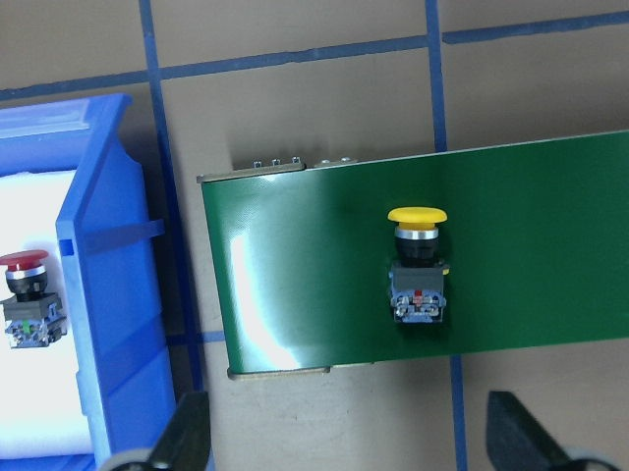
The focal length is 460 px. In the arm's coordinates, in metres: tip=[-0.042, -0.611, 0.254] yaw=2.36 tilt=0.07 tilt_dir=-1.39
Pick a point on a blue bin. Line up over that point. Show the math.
Blue bin: at (105, 231)
Where the gripper would land: (349, 295)
Gap right in the picture ≈ -0.167 m
Gap up in the picture ≈ 0.052 m
Picture right, in the arm's axes = (cos(yaw), sin(yaw)) = (cos(2.36), sin(2.36)) = (-0.710, 0.704)
Picture up, in the arm's axes = (-sin(yaw), cos(yaw)) = (-0.704, -0.710)
Move = gap right * picture right + gap up * picture up = -0.167 * (-0.710, 0.704) + 0.052 * (-0.704, -0.710) = (0.082, -0.154) m
Target = tip + move = (-0.042, -0.611) + (0.082, -0.154) = (0.040, -0.765) m
Distance to move = sqrt(0.082^2 + (-0.154)^2) = 0.174 m
Lined up before the move (within 0.02 m)? 0.174 >= 0.02, so no
